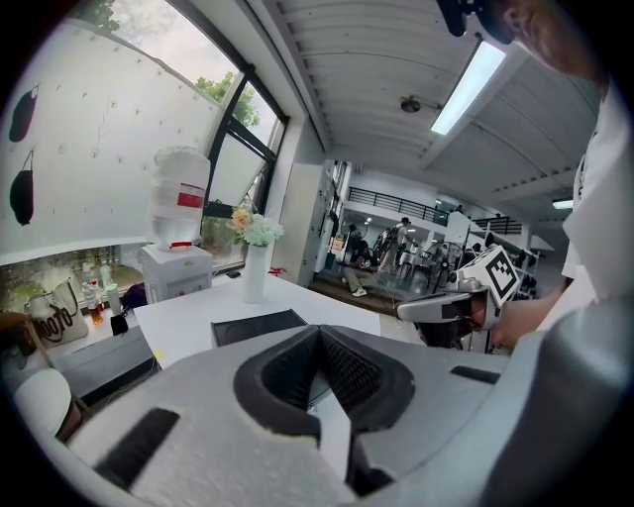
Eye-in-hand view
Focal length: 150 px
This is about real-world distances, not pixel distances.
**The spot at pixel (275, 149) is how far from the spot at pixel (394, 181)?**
3.82 m.

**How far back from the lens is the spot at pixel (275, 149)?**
1.81 m.

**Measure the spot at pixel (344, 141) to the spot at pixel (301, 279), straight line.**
2.78 m.

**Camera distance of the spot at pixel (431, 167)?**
2.29 m.

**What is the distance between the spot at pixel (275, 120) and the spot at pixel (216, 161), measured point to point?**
1.34 m.

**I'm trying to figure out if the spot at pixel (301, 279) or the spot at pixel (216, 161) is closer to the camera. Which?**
The spot at pixel (216, 161).

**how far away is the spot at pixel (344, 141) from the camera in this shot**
2.57 m.

